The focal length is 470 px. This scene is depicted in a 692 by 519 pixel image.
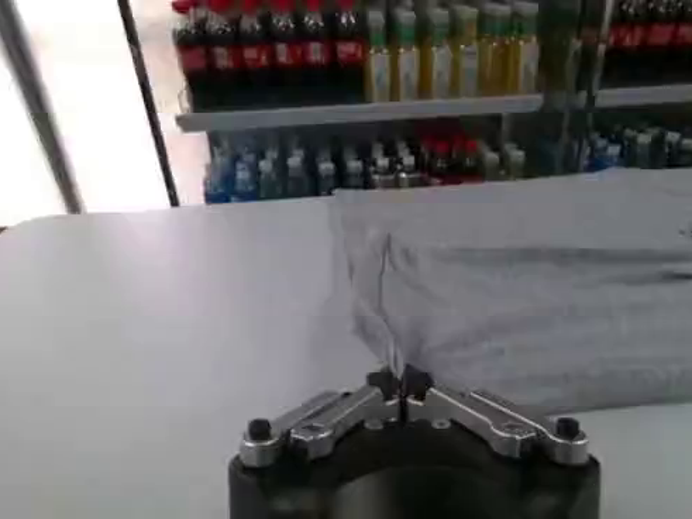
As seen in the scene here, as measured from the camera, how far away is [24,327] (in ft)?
0.97

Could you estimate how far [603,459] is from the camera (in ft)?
0.61

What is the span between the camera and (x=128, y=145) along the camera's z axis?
1.81m

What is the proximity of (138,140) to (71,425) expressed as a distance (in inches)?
70.39

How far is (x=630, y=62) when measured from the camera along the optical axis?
3.701 ft

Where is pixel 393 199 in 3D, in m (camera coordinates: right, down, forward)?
(0.045, -0.056, 0.435)

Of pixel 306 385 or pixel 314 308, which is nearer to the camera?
pixel 306 385

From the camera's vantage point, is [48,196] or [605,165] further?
[48,196]

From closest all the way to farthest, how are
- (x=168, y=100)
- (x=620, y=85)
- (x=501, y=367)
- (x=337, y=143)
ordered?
(x=501, y=367) → (x=620, y=85) → (x=337, y=143) → (x=168, y=100)

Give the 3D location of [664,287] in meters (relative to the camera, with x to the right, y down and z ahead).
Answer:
(0.198, 0.017, 0.276)

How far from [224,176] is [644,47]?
1106 millimetres

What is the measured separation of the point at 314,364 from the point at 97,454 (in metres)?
0.11

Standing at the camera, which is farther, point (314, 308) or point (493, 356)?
point (314, 308)

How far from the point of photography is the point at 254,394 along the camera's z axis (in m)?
0.23

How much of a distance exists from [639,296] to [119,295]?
0.33 metres

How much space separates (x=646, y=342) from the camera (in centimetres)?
24.2

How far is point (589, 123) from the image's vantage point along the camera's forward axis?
1.04m

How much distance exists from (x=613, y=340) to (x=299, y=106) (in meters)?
0.98

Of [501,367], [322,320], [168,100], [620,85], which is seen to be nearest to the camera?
[501,367]

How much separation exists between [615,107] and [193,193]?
60.18 inches

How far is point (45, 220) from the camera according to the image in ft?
1.45

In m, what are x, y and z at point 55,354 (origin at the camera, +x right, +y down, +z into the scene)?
(-0.165, 0.054, 0.272)

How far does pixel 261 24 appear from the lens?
3.517ft
